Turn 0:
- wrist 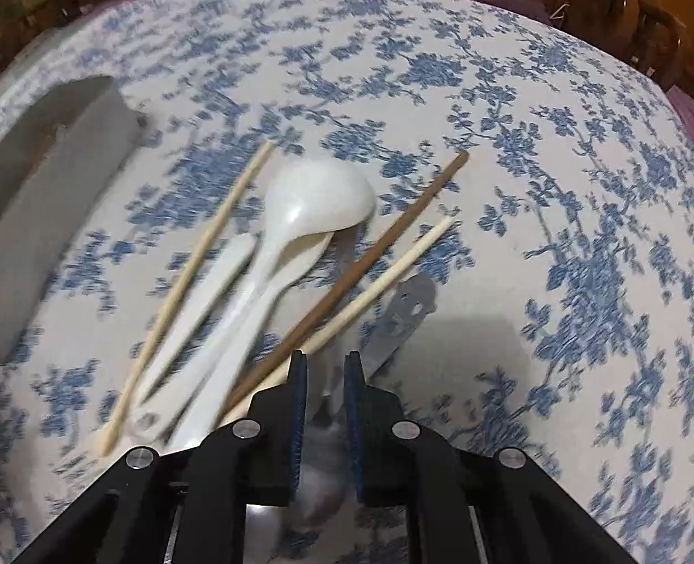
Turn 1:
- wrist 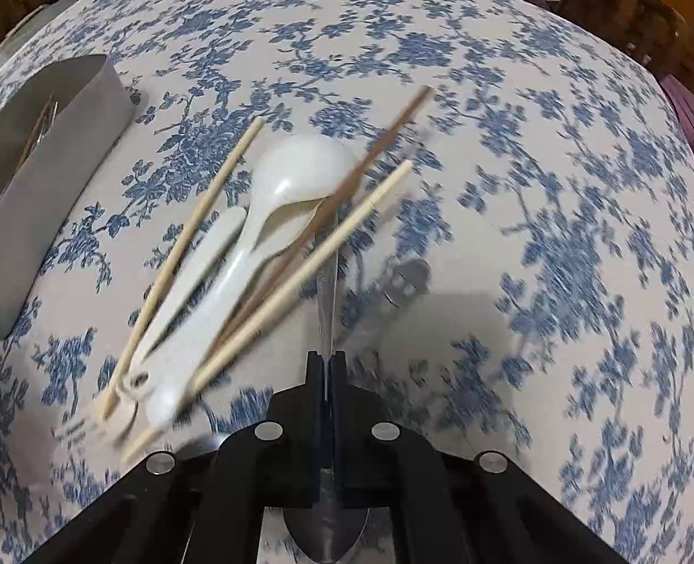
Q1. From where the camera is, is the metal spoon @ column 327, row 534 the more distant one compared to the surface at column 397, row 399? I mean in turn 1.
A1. no

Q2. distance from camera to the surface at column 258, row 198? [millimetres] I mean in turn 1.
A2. 162 mm

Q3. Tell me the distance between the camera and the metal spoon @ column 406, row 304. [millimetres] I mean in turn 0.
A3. 153 mm

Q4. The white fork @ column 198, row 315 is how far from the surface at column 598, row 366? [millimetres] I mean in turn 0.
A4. 196 mm

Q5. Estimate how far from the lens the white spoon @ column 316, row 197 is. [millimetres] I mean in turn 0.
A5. 156 mm

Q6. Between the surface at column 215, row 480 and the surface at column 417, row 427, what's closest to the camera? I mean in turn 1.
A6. the surface at column 215, row 480

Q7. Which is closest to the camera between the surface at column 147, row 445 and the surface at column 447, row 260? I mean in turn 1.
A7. the surface at column 147, row 445

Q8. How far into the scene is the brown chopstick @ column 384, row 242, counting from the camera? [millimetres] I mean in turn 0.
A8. 163 mm

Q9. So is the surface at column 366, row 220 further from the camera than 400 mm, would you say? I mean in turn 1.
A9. no

